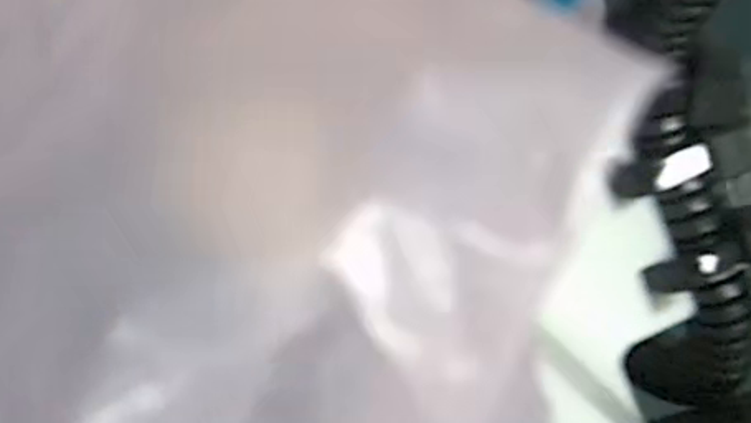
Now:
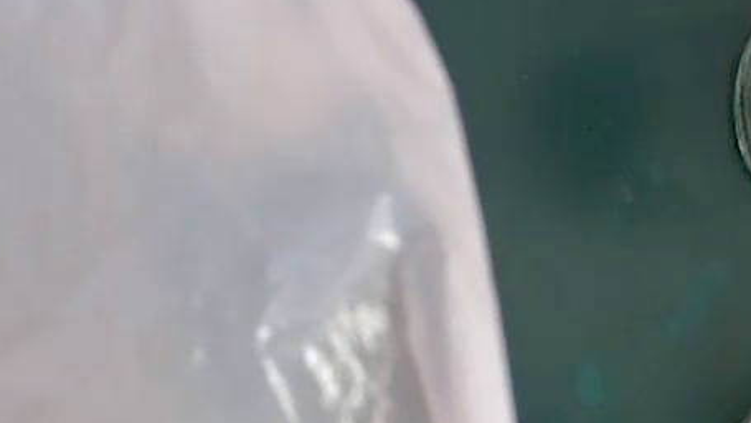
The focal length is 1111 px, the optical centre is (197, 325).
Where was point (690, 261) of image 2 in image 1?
hidden
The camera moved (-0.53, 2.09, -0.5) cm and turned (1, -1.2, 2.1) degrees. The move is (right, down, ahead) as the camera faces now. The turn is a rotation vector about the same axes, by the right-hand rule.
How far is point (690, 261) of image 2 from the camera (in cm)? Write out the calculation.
Same point in image 1: hidden, so can't triangulate
Depth by eye ≈ 45.2 cm
